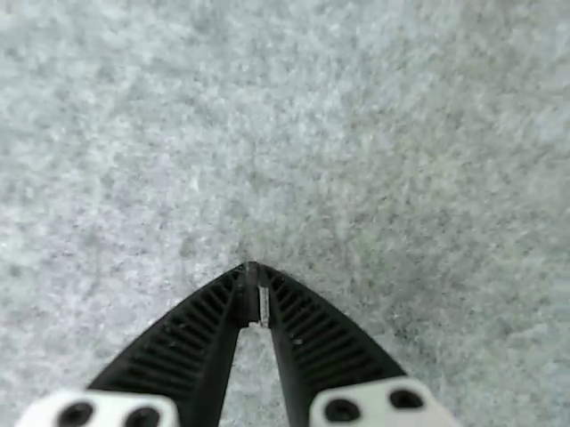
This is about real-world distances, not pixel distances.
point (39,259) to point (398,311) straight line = 10.6 centimetres
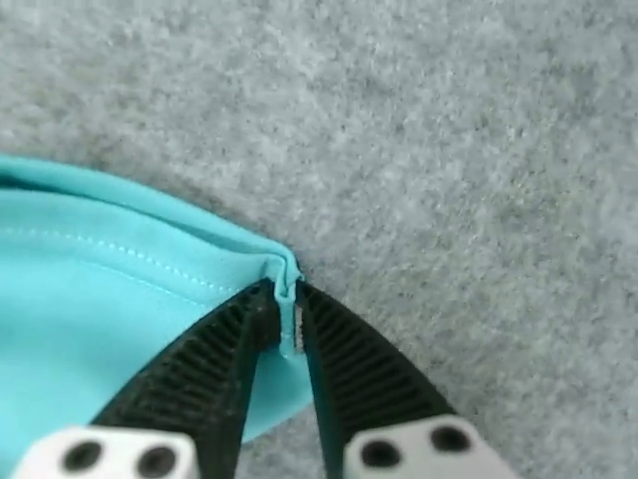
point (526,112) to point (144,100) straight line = 10.1 centimetres
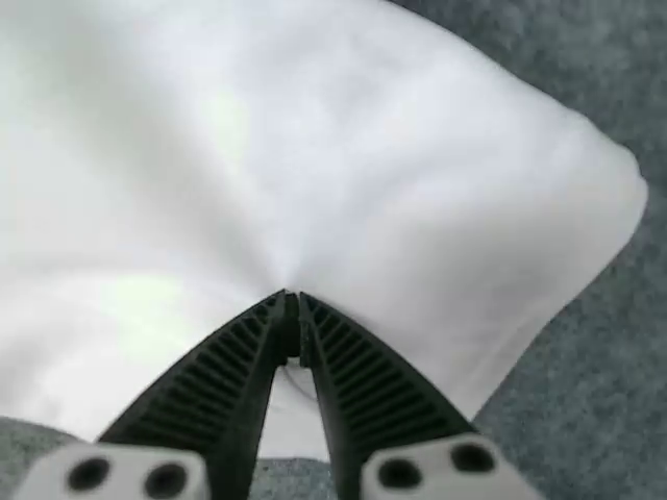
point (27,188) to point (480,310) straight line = 13.1 centimetres
